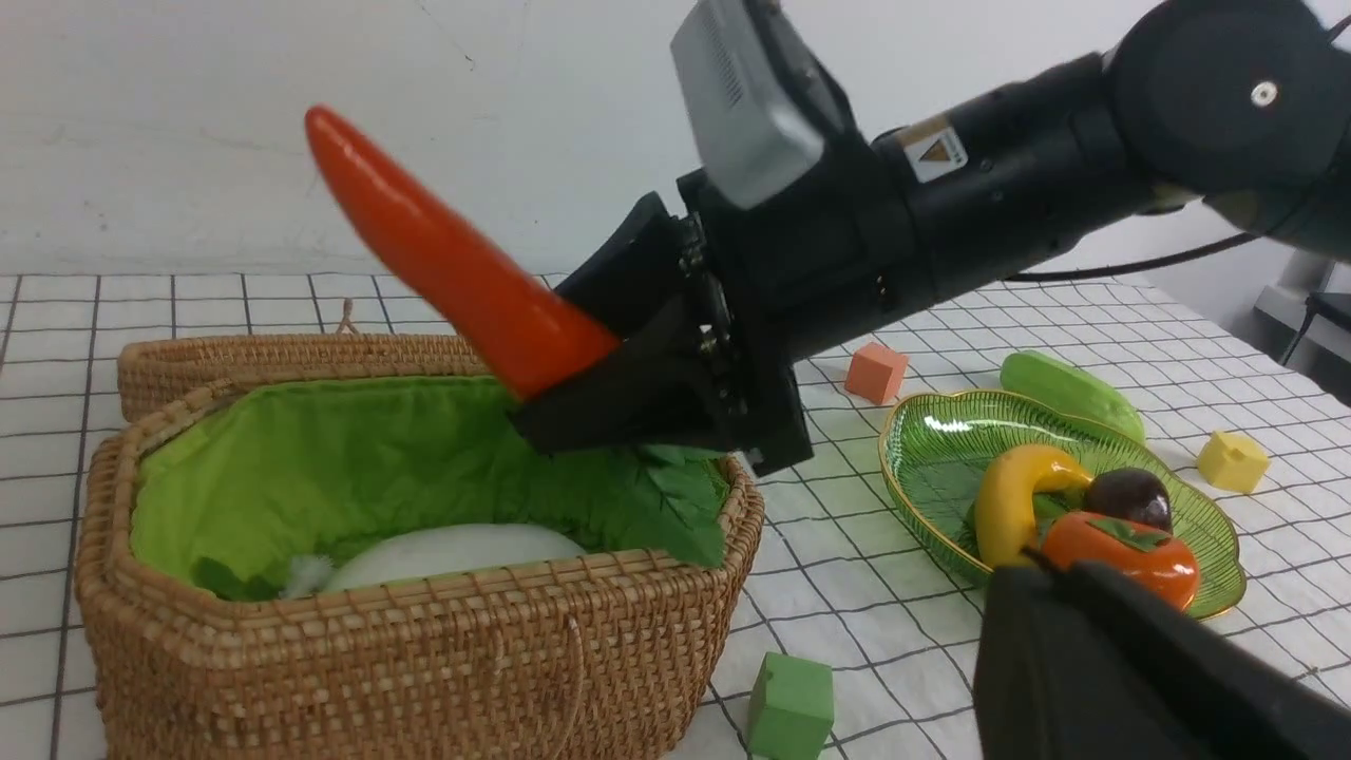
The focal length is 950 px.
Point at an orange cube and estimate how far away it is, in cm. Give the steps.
Position in the image: (876, 371)
Endpoints: (850, 364), (902, 383)
Apparent span = √((902 - 850)² + (383 - 364)²) = 55 px
Real span ≈ 4.5 cm
Depth = focal length · real span / apparent span = 950 · 4.5 / 55 = 77.7 cm
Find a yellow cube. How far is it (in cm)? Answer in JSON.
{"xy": [1232, 461], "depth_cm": 77.2}
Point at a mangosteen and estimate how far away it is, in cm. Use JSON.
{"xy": [1130, 496], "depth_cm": 62.1}
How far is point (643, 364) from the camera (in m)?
0.293
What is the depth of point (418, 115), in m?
0.753
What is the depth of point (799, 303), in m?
0.291
